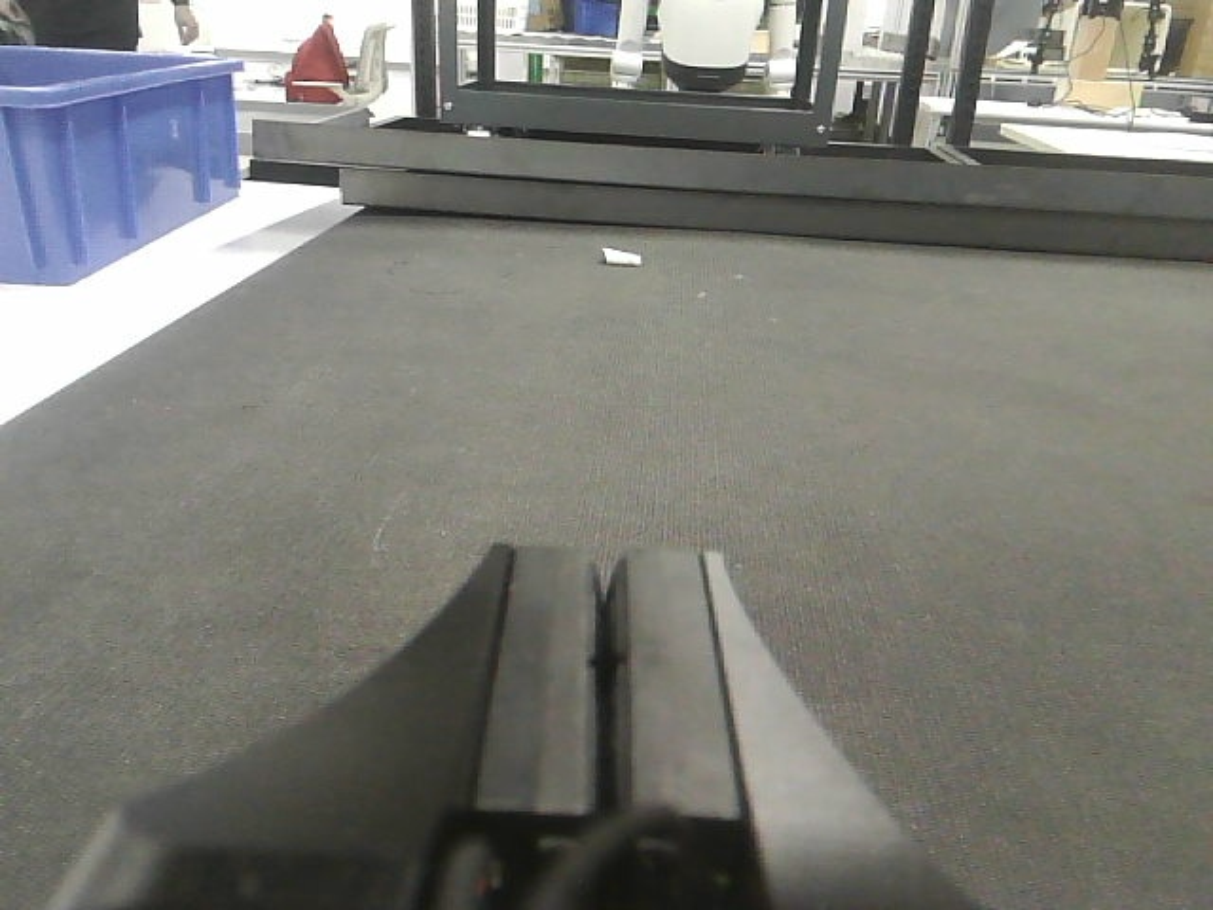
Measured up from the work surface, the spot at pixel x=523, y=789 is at 0.15 m.
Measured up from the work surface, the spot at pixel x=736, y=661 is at 0.15 m.
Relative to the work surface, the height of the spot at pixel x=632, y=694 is 0.15 m.
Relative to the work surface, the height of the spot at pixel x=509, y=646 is 0.15 m.
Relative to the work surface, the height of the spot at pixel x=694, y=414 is 0.00 m.
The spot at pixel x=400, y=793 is 0.16 m above the work surface.
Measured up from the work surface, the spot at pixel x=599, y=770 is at 0.15 m.
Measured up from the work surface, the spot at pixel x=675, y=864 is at 0.15 m.
